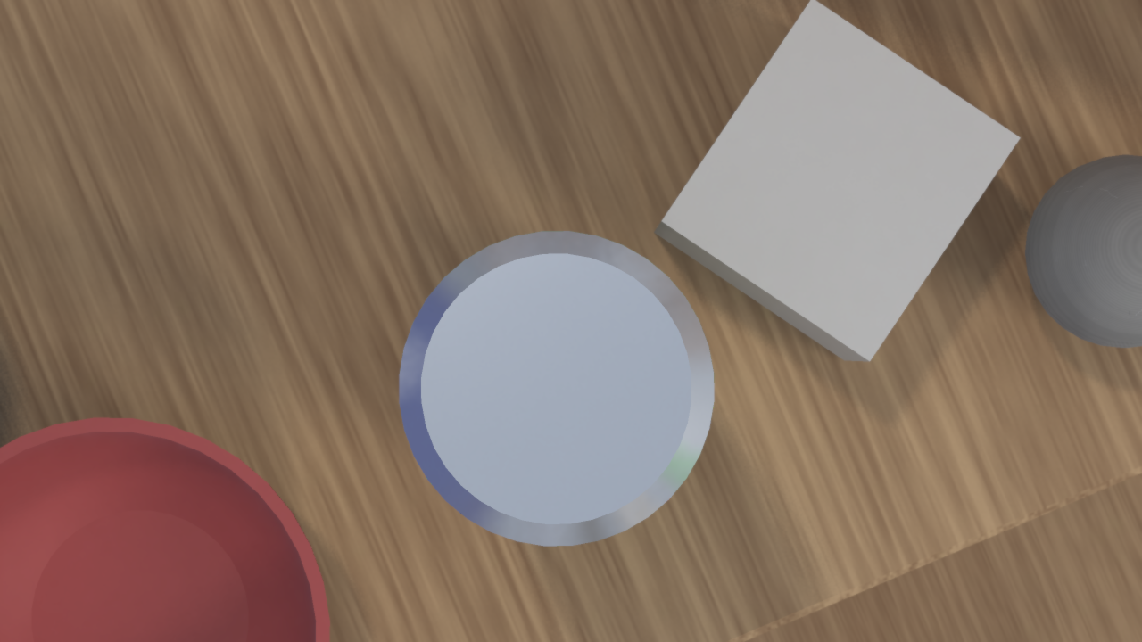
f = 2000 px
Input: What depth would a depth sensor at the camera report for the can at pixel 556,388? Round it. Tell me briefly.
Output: The can at pixel 556,388 has a depth from the camera of 33 centimeters.
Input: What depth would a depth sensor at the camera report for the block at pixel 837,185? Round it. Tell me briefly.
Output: The block at pixel 837,185 has a depth from the camera of 43 centimeters.
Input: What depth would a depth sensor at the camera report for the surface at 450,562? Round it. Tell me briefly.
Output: The surface at 450,562 has a depth from the camera of 47 centimeters.
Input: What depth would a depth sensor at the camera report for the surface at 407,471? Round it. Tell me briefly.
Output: The surface at 407,471 has a depth from the camera of 47 centimeters.
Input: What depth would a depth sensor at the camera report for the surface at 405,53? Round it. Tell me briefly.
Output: The surface at 405,53 has a depth from the camera of 47 centimeters.
